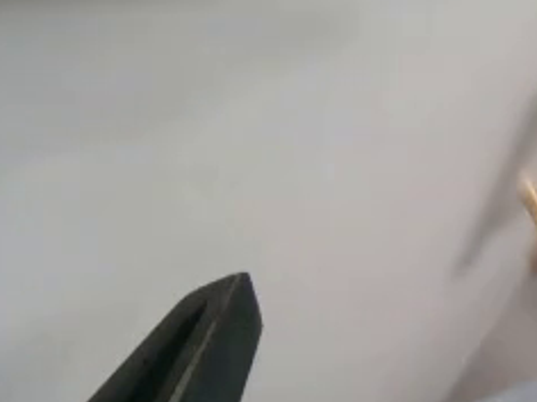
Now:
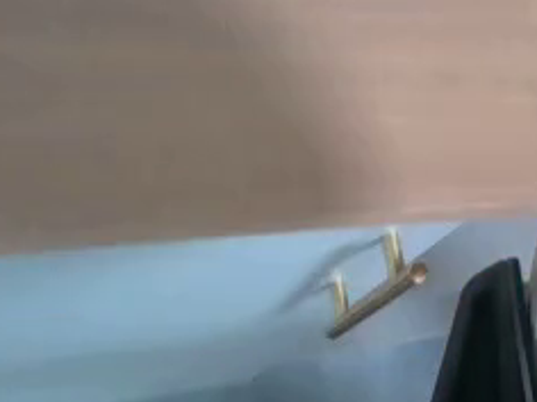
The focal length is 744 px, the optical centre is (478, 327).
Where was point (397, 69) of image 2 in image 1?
out of view
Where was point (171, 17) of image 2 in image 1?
out of view
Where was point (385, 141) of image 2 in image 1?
out of view
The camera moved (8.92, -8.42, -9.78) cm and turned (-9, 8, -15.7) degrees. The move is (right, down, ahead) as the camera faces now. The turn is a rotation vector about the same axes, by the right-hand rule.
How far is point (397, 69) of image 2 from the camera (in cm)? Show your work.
Match in image 1: out of view, so can't triangulate
Estimated depth ~ 27.7 cm
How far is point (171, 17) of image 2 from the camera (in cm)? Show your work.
Match in image 1: out of view, so can't triangulate
Estimated depth ~ 23.9 cm
